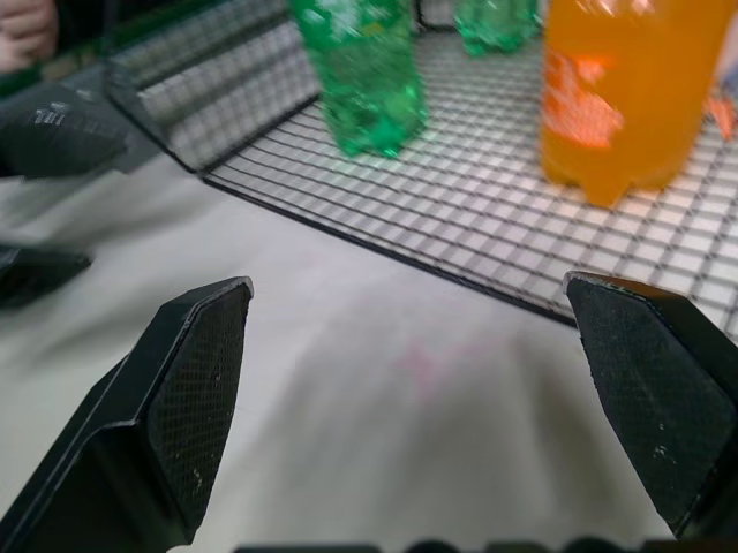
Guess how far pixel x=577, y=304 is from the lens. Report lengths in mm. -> around 99 millimetres
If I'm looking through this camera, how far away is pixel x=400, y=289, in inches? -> around 7.6 inches
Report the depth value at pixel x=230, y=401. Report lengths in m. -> around 0.088 metres
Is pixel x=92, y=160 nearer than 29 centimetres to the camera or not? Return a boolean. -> true
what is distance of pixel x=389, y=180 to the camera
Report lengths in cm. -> around 25.9 centimetres
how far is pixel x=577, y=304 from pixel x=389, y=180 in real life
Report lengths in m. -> around 0.174 metres
